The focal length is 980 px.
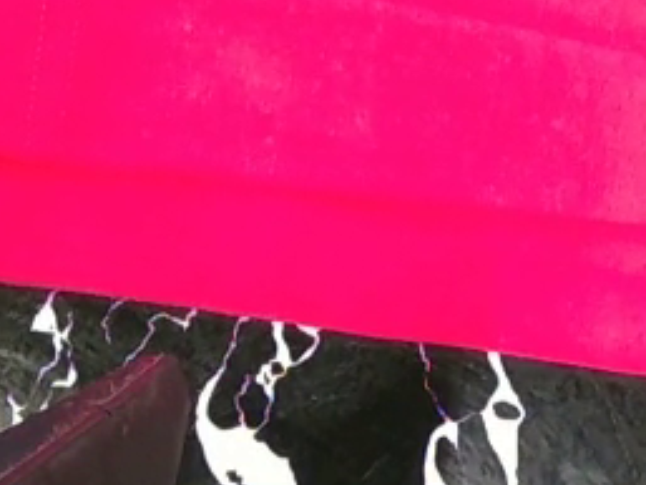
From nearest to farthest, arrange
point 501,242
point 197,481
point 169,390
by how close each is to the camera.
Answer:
point 169,390 → point 197,481 → point 501,242

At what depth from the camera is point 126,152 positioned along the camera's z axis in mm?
230

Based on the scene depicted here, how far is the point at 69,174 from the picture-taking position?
22.6 cm

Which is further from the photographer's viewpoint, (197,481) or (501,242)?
(501,242)

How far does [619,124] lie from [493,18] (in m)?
0.044

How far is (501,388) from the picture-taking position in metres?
0.239

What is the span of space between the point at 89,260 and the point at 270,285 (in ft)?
0.132

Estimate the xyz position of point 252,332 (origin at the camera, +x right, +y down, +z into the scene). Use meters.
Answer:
(-0.016, 0.021, 0.233)

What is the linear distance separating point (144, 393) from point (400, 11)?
5.87 inches

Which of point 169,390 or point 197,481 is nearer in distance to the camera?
point 169,390

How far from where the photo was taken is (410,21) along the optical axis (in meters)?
0.253

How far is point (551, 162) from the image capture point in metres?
0.251

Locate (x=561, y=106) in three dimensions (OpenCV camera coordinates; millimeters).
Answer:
(63, -36, 255)

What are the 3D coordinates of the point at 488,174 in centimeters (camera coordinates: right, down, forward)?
(4.2, -1.7, 24.7)

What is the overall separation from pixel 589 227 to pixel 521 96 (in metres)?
0.039

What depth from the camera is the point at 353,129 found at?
244 mm

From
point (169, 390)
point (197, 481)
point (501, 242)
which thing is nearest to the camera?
point (169, 390)

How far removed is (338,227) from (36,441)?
0.438 feet

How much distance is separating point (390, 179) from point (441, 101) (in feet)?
0.083

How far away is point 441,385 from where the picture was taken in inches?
9.35

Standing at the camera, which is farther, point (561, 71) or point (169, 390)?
point (561, 71)

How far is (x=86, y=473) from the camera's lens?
11.6cm

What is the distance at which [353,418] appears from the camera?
0.233 meters
